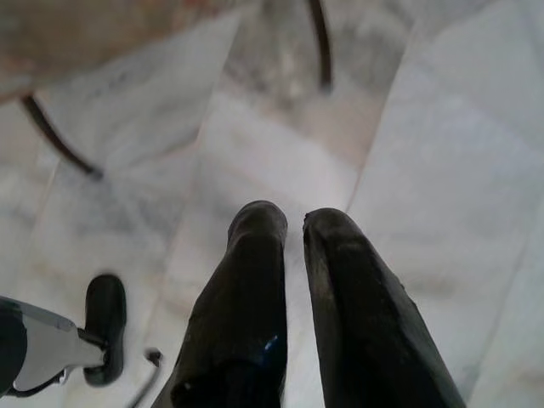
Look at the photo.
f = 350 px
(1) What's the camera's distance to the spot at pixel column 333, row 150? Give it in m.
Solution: 0.641 metres
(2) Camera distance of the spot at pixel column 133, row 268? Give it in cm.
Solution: 64.7 centimetres
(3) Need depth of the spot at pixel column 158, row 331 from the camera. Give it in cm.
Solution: 63.8 centimetres
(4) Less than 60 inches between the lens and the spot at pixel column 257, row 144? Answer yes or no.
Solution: yes
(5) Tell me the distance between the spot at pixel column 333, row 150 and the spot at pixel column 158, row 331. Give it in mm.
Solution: 469 millimetres
